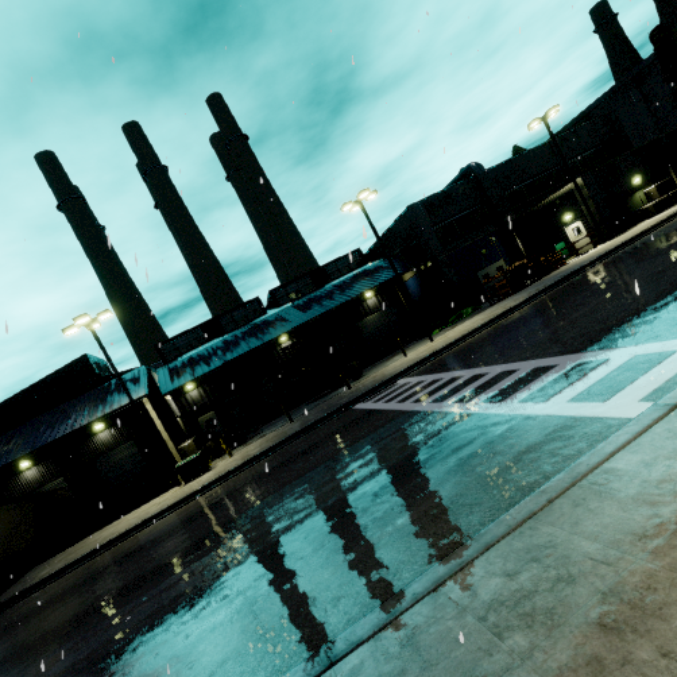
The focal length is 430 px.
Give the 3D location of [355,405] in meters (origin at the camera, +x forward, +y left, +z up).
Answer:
(19.91, -0.79, -3.19)

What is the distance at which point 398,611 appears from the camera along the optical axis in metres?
4.06

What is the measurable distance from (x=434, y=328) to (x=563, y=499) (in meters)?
30.9

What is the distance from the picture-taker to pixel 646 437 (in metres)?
4.91

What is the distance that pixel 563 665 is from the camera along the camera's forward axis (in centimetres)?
275

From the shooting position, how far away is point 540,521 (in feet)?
14.4

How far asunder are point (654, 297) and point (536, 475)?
8.69 m

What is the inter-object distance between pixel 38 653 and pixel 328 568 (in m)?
7.92

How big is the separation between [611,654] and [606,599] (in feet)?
1.60

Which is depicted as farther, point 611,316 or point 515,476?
point 611,316

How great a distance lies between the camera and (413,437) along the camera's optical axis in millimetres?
10463

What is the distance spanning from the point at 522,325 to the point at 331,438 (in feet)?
30.1

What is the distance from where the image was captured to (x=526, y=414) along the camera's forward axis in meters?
8.19

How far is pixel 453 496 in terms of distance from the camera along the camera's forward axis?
21.1ft

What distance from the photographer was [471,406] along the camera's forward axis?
10522 millimetres

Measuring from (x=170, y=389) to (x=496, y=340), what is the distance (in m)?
23.8

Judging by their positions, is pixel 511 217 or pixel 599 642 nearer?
pixel 599 642

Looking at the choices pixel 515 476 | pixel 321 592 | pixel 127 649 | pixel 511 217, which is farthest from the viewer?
pixel 511 217

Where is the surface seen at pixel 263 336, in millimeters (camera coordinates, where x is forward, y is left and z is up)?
(34972, 6052, 13)

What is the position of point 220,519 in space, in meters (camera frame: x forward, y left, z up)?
(12.25, 3.45, -5.35)

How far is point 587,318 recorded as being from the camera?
13.2m

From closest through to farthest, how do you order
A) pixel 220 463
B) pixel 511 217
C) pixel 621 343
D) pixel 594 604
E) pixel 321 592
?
pixel 594 604 < pixel 321 592 < pixel 621 343 < pixel 220 463 < pixel 511 217
